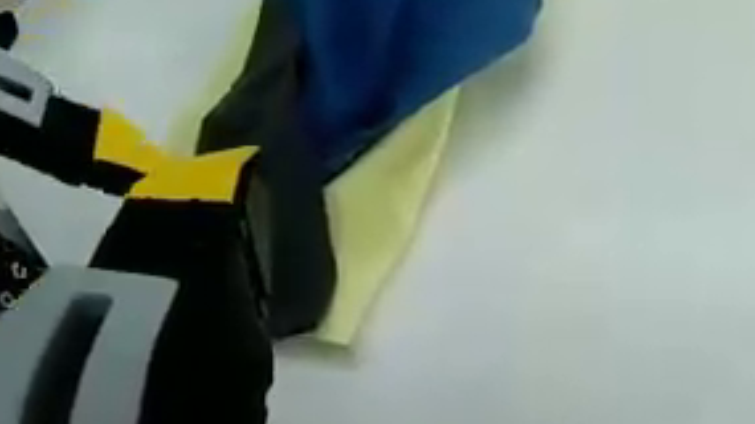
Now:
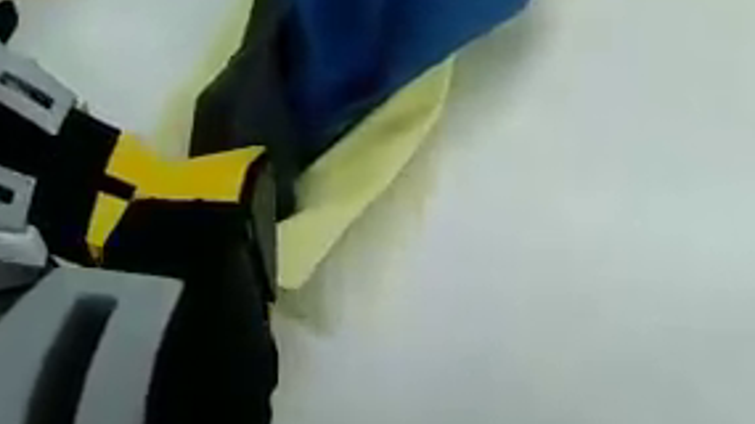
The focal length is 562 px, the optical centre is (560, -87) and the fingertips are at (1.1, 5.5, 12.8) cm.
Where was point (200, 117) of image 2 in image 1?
[204, 141]
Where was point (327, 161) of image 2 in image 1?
[337, 193]
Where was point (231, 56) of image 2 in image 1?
[234, 82]
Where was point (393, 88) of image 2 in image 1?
[400, 118]
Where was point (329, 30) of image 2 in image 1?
[337, 61]
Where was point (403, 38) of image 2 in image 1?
[410, 68]
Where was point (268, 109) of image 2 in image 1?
[277, 138]
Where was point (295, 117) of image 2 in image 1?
[304, 146]
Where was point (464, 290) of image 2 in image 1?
[473, 314]
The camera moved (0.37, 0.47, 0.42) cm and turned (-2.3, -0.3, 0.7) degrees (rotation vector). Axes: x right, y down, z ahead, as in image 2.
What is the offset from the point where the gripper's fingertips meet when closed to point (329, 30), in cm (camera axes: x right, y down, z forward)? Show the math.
Same point in image 1: (337, 61)
Lens distortion: large, but it has little effect on this depth
Corrected for the turn = (337, 61) rotated by (2.3, 0.3, -0.7) degrees = (344, 39)
Parallax in x = 344 − 329 = 15 px
Pixels from centre = 344 − 560 = -216 px
Depth = (focal length × move right − pixels from centre × move ahead) ÷ parallax = (562 × 0.37 − (-216) × 0.42) ÷ 15 = (207.94 − (-90.72)) ÷ 15 = 298.66 ÷ 15 = 19.9 cm
Right of the camera ≈ -8.8 cm
Down from the camera ≈ 4.5 cm
From the fingertips = (right, down, depth) − fingertips = (-8.8, 4.5, 19.9) − (1.1, 5.5, 12.8) = (-9.9, -1.0, 7.1) cm
Between the fingers? no
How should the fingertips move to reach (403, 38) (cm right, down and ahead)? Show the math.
Same point in image 1: (410, 68)
Lens distortion: small
Corrected for the turn = (410, 68) rotated by (2.3, 0.3, -0.7) degrees = (416, 46)
Parallax in x = 416 − 403 = 13 px
Pixels from centre = 416 − 560 = -144 px
Depth = (focal length × move right − pixels from centre × move ahead) ÷ parallax = (562 × 0.37 − (-144) × 0.42) ÷ 13 = (207.94 − (-60.48)) ÷ 13 = 268.42 ÷ 13 = 20.6 cm
Right of the camera ≈ -6.0 cm
Down from the camera ≈ 4.8 cm
From the fingertips = (right, down, depth) − fingertips = (-6.0, 4.8, 20.6) − (1.1, 5.5, 12.8) = (-7.1, -0.7, 7.8) cm
Between the fingers? no
